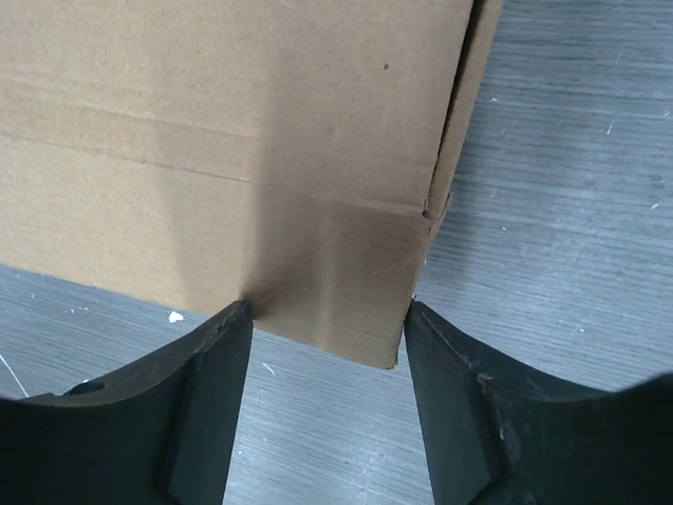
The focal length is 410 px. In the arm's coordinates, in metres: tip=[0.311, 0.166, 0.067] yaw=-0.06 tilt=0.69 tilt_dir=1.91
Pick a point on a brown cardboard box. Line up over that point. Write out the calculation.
Brown cardboard box: at (206, 153)
Where the gripper would land: (324, 306)
Gap right in the image ≈ -0.031 m
Gap up in the image ≈ 0.053 m
Image right, in the arm's axes = (cos(yaw), sin(yaw)) = (cos(-0.06), sin(-0.06)) = (0.998, -0.060)
Image up, in the arm's axes = (-sin(yaw), cos(yaw)) = (0.060, 0.998)
Move = gap right × image right + gap up × image up = -0.031 × (0.998, -0.060) + 0.053 × (0.060, 0.998) = (-0.028, 0.055) m
Goal = tip + move = (0.311, 0.166) + (-0.028, 0.055) = (0.283, 0.221) m
Distance to move = √((-0.028)² + 0.055²) = 0.062 m
Already lined up (within 0.02 m)? 0.062 ≥ 0.02, so no
